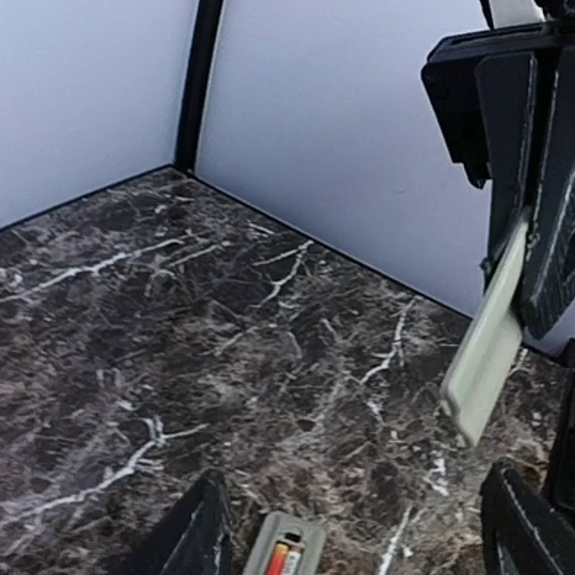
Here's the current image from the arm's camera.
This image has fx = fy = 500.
The Euclidean distance from the gripper fingertips to the cover plate at (488,356) is 1.5 inches.
